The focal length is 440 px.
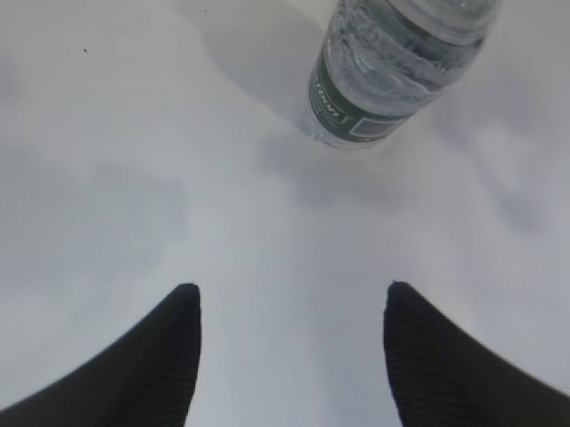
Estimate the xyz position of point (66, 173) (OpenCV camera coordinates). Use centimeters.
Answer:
(-12.8, -1.6, 25.8)

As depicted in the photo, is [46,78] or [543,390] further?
[46,78]

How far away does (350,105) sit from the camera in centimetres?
19.5

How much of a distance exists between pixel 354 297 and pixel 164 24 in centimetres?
20.4

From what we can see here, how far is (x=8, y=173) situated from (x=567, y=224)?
34.1cm

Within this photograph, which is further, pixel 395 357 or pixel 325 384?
pixel 325 384

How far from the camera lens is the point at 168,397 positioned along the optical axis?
0.303 ft

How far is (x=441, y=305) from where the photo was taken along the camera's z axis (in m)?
0.27

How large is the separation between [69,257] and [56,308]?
2.9 centimetres

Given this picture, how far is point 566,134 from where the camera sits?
28.5 centimetres

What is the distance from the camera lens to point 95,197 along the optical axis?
25.8 centimetres

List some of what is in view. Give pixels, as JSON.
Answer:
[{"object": "water bottle", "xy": [392, 72]}]

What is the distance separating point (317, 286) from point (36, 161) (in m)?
0.18

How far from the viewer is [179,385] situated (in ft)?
0.33

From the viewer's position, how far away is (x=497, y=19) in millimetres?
289

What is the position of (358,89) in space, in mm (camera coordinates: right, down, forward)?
(30, -45, 179)

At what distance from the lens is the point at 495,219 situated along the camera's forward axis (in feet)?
0.90

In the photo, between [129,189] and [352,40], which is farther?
[129,189]
